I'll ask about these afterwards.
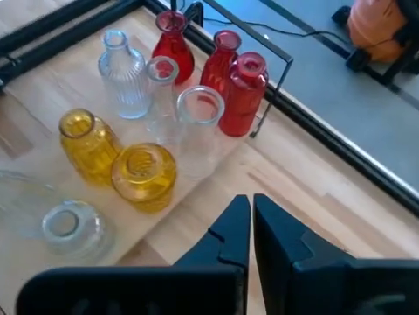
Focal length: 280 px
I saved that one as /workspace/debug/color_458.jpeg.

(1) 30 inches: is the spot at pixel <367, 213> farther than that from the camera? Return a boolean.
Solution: false
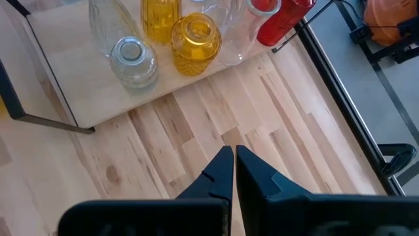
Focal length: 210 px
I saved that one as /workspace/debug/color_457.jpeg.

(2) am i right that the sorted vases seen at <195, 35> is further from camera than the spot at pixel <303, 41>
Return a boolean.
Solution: false
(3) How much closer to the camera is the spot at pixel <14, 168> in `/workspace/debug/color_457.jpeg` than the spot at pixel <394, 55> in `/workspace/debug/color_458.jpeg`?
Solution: 50.6 inches
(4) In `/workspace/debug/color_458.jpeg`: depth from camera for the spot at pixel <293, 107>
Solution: roughly 20.1 inches
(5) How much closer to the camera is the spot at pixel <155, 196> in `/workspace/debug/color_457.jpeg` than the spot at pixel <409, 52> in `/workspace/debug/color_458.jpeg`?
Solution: 45.7 inches
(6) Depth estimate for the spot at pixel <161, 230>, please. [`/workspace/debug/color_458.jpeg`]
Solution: roughly 16.3 inches
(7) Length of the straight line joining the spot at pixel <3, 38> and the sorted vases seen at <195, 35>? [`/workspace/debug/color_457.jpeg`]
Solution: roughly 13.3 inches
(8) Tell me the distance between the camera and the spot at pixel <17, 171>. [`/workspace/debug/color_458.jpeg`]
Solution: roughly 15.2 inches
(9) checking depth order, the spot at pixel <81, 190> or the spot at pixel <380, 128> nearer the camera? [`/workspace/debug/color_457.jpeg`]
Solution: the spot at pixel <81, 190>
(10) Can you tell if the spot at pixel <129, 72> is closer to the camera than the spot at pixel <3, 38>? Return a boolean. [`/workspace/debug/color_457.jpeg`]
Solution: true
